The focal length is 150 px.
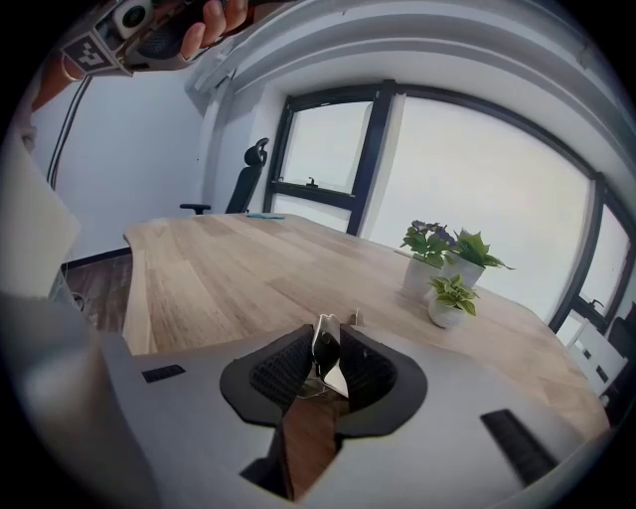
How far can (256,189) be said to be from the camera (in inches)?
48.72

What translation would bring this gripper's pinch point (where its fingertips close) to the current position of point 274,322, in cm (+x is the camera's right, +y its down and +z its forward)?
(-4.5, 2.4, 4.5)

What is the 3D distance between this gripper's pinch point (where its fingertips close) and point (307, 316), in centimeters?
7.0

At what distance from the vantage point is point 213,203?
1505mm

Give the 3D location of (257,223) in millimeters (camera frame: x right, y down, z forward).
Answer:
(-243, -112, 532)

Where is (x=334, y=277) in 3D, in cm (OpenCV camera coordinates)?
(2.3, 4.7, 27.8)

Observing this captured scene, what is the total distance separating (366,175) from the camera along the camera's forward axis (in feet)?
2.778

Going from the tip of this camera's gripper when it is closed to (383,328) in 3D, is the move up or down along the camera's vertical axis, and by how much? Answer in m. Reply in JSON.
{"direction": "down", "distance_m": 0.046}

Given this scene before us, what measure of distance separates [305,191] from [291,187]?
15.5cm

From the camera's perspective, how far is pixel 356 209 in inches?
36.61

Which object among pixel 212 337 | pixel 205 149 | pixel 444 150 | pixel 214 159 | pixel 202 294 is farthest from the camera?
pixel 214 159

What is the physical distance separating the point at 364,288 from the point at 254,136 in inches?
55.71

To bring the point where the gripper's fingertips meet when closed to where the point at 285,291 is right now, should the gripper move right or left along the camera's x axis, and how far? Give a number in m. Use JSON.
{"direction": "left", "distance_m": 0.045}

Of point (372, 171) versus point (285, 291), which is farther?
point (372, 171)

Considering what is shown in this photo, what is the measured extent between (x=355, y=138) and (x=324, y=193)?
1.477ft

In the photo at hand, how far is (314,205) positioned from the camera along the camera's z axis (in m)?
1.160

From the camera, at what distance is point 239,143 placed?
1.066 m

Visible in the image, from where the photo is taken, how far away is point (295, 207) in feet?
4.159

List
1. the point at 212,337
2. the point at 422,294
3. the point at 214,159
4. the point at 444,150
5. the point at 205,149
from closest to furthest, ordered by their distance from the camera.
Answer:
the point at 212,337 < the point at 422,294 < the point at 444,150 < the point at 205,149 < the point at 214,159

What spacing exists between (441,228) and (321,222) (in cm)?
97.2

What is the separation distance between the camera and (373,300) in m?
0.232

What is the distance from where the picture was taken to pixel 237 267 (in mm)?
232

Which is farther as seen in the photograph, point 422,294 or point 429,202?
point 429,202

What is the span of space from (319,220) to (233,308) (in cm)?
106.7

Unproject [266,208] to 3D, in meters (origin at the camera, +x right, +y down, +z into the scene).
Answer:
(-0.538, -0.432, 1.369)

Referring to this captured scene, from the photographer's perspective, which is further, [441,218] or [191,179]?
[191,179]

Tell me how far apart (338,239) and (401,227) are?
23.06 inches
